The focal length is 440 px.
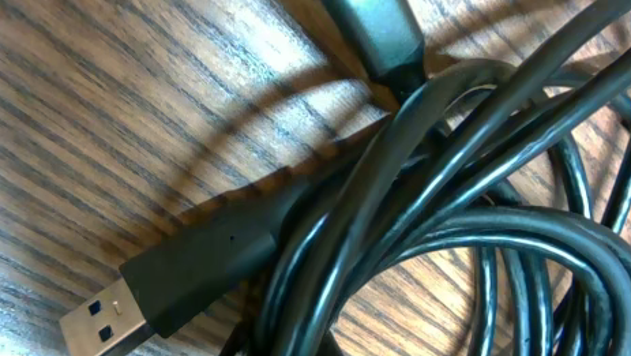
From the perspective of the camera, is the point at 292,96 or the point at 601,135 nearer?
the point at 292,96

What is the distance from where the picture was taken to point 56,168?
0.07m

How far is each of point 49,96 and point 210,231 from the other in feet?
0.12

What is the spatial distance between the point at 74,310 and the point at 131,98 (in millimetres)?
42

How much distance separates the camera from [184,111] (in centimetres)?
7.9

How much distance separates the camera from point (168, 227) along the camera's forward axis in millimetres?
84

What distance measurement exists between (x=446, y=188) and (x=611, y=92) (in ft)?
0.10

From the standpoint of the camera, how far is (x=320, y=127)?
88 mm

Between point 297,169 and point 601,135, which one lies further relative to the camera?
point 601,135

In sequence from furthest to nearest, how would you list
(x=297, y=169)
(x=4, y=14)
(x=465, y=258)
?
(x=465, y=258) > (x=297, y=169) > (x=4, y=14)

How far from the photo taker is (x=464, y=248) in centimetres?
11.0

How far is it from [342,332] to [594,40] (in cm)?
8.8

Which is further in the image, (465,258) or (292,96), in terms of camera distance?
(465,258)

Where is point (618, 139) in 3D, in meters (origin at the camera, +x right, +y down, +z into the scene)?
(0.077, -0.010, 0.117)

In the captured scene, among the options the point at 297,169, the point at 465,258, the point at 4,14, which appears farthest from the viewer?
the point at 465,258

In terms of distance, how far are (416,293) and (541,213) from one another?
0.04 m

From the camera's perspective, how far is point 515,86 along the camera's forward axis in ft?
0.24

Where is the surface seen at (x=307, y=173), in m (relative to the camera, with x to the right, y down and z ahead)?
(-0.002, -0.001, 0.089)

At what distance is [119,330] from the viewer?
7.9 centimetres

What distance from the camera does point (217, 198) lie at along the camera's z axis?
8.6 centimetres

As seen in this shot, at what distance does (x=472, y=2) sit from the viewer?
0.301 feet

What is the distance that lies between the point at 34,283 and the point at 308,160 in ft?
0.18

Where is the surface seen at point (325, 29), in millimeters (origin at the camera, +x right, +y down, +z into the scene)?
(2, -27, 83)
